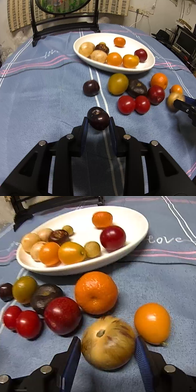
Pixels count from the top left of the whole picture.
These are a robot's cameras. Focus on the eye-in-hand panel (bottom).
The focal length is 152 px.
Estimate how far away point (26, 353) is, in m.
0.15
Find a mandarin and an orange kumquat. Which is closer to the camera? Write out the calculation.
Mandarin: pixel (96, 292), depth ~ 14.5 cm
Orange kumquat: pixel (151, 322), depth ~ 12.3 cm
Comparison: 12.3 < 14.5
Closer: orange kumquat
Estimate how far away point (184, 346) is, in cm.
13.1
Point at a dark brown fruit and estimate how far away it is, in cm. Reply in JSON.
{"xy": [45, 294], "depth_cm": 17.4}
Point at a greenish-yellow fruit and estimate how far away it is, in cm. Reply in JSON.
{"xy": [24, 289], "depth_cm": 17.8}
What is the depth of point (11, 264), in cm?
27.5
